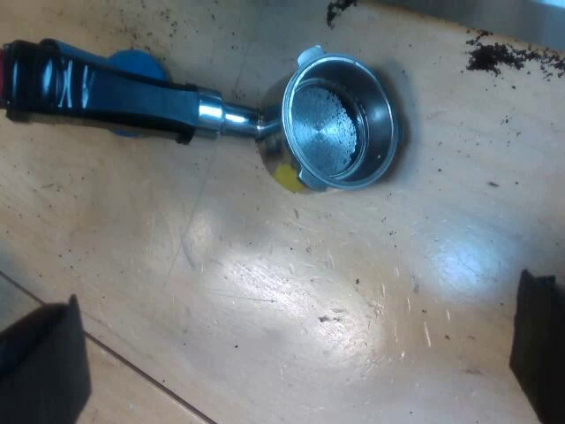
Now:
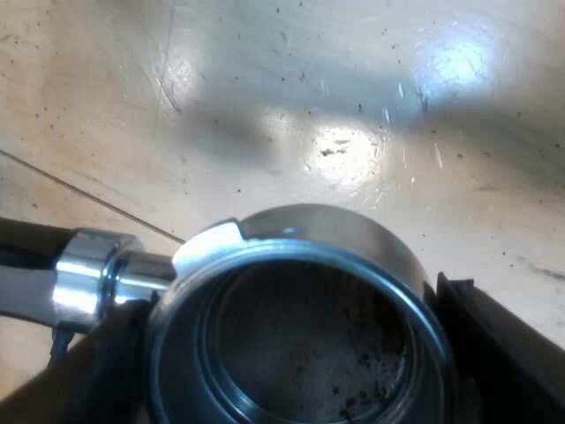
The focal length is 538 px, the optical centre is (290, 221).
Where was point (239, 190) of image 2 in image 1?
[236, 345]
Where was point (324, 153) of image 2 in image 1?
[321, 319]
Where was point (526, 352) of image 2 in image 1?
on the gripper
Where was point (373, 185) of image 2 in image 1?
[365, 356]
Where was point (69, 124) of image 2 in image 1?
[88, 266]
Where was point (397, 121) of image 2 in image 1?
[391, 297]
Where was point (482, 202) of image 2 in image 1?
[468, 385]
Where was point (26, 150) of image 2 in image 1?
[40, 286]
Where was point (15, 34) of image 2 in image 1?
[59, 183]
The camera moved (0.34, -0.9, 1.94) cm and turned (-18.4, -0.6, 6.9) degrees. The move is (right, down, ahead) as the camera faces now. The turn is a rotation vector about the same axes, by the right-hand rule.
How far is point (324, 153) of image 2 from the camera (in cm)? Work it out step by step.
Match in image 1: (321, 319)
Lens distortion: small
Corrected for the turn = (321, 319) rotated by (18.4, 0.6, -6.9) degrees = (328, 140)
Disparity in y = 140 − 153 = -13 px
Pixels from centre = 140 − 221 = -81 px
Depth = (focal length × move down − pixels from centre × move ahead) / disparity = (538 × (-0.9) − (-81) × 1.94) / (-13) = (-484.2 − (-157.14)) / (-13) = -327.06 / (-13) = 25.2 cm
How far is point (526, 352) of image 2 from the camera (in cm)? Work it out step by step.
Match in image 1: it moves with the camera, so can't triangulate
Estimated depth ≈ 8.2 cm
